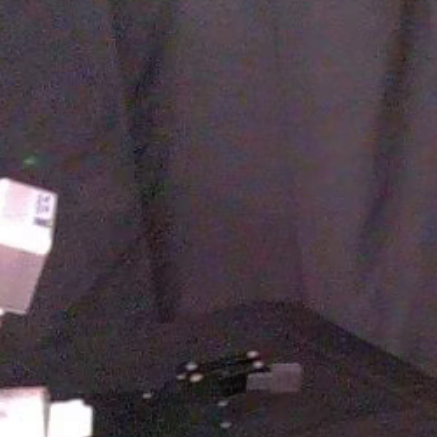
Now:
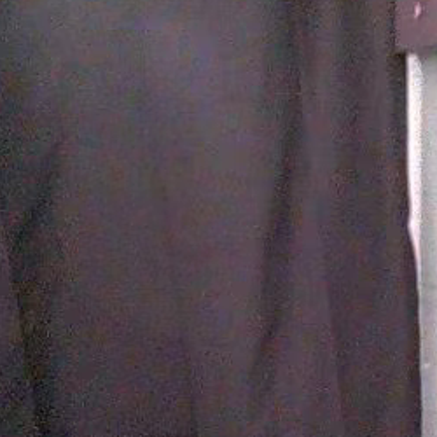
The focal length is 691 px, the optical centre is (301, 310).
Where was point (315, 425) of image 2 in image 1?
[422, 300]
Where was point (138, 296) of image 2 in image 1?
[251, 160]
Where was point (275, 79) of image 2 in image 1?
out of view
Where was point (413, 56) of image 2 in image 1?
out of view
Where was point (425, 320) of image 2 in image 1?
out of view
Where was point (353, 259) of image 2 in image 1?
out of view
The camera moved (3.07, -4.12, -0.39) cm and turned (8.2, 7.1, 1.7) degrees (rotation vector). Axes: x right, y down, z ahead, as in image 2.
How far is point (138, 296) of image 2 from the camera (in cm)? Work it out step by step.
In image 1: (251, 160)
Lens distortion: small
With the camera's turn undone = (251, 160) rotated by (-8.2, -7.1, -1.7) degrees = (163, 262)
Shift in y = 262 - 296 = -34 px
Pixels from centre = 262 - 310 = -48 px
Depth = (focal length * move down - pixels from centre * move ahead) / shift = (691 * (-4.12) - (-48) * (-0.39)) / (-34) = (-2846.92 - 18.72) / (-34) = -2865.64 / (-34) = 84.3 cm
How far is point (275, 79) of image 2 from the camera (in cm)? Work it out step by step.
In image 1: out of view, so can't triangulate
Depth ~ 84.1 cm
